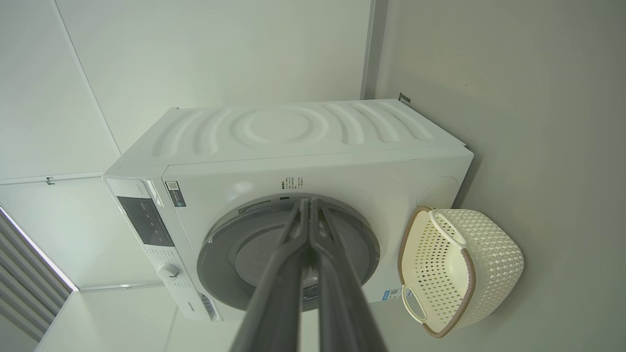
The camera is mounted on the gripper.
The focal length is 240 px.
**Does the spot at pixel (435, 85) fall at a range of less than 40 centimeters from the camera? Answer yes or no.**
no

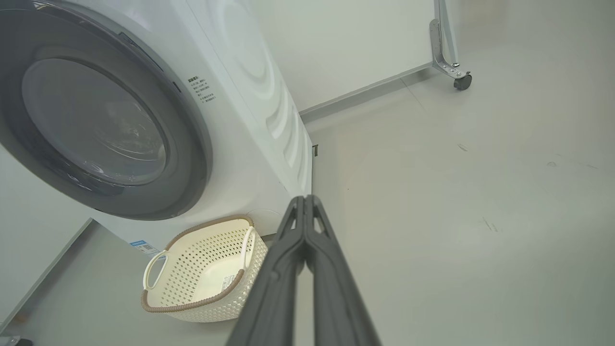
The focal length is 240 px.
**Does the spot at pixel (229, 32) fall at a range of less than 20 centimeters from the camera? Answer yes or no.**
no

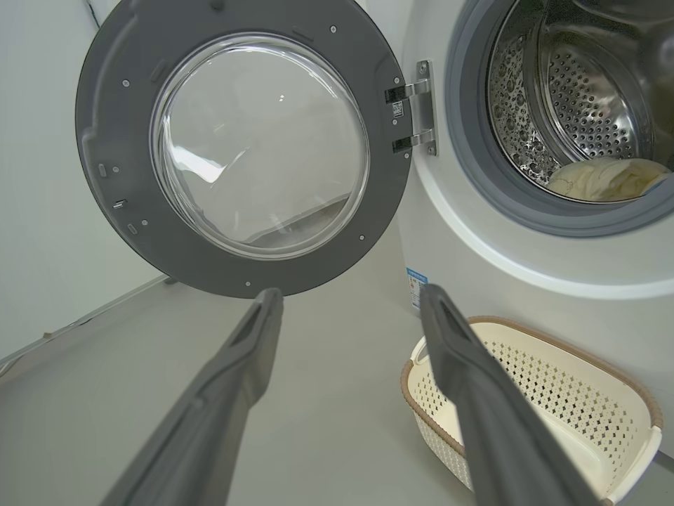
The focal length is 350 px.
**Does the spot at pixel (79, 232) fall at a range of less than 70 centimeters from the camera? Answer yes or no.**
no

